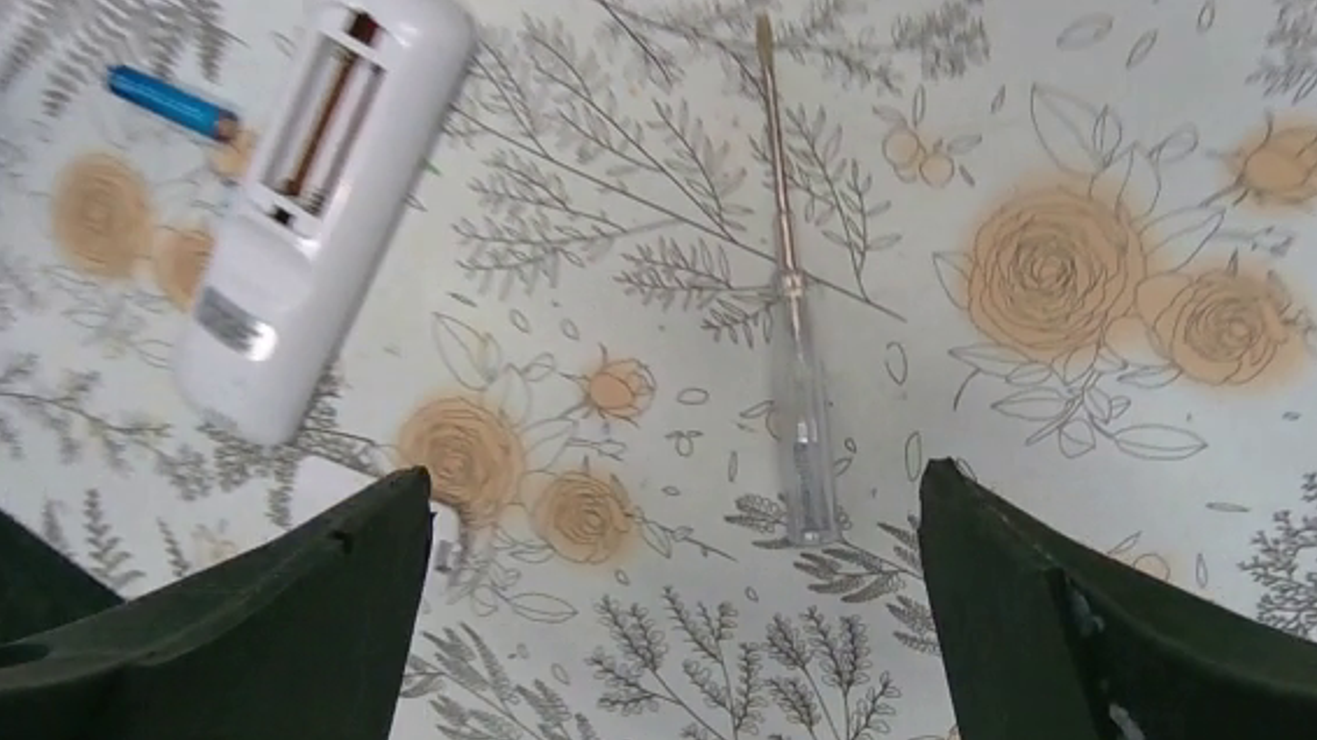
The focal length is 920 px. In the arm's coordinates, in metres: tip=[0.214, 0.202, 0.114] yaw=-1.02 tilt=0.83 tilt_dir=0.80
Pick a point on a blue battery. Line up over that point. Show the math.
Blue battery: pixel (201, 117)
Going straight down, the gripper lands at: (779, 418)
Error right in the image ≈ -0.170 m
Error up in the image ≈ 0.087 m
Image right, in the arm's axes = (cos(yaw), sin(yaw)) = (cos(-1.02), sin(-1.02)) = (0.523, -0.852)
Image up, in the arm's axes = (-sin(yaw), cos(yaw)) = (0.852, 0.523)
Move = error right · image right + error up · image up = -0.170 · (0.523, -0.852) + 0.087 · (0.852, 0.523) = (-0.015, 0.190) m
New position = tip + move = (0.214, 0.202) + (-0.015, 0.190) = (0.199, 0.392) m
Length of the move = √((-0.015)² + 0.190²) = 0.191 m
Lined up before moving (within 0.02 m)? 0.191 ≥ 0.02, so no
